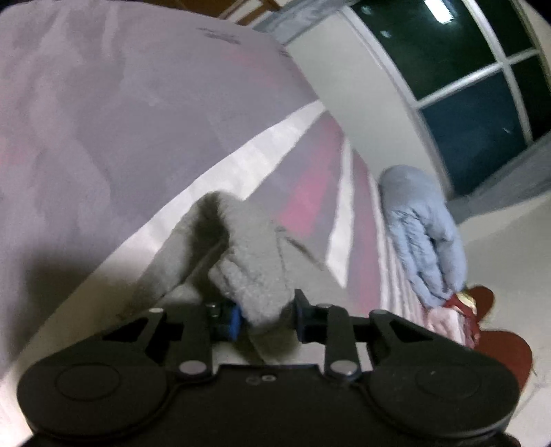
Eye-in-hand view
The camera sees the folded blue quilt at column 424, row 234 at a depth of 849 mm.
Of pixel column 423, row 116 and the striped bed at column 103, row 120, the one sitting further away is pixel column 423, row 116.
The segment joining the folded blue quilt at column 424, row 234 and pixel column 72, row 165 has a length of 1018 mm.
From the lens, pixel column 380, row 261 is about 618 mm away.
